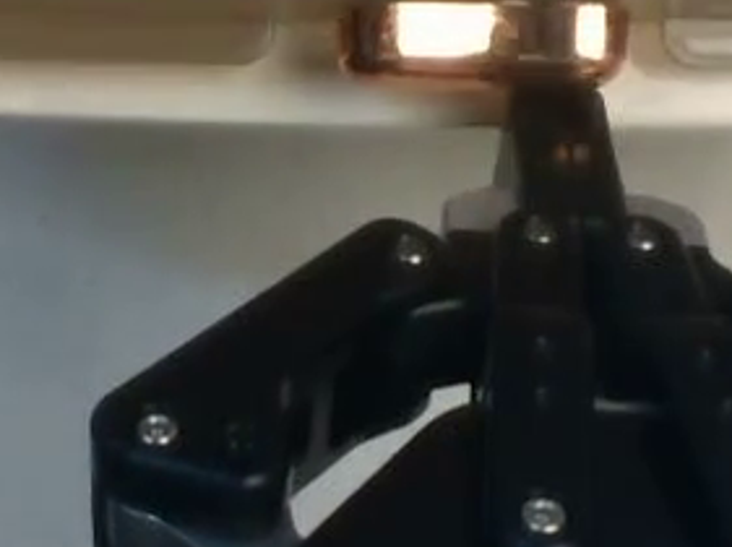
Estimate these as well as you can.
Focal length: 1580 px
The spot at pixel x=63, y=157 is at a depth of 40.0cm.
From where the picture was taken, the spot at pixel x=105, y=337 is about 40.6cm away.
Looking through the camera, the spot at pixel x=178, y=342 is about 40.7cm away.
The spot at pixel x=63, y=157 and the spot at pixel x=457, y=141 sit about 9.9cm from each other.
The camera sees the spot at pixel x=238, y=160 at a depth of 40.3cm.
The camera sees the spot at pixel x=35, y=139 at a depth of 39.9cm.
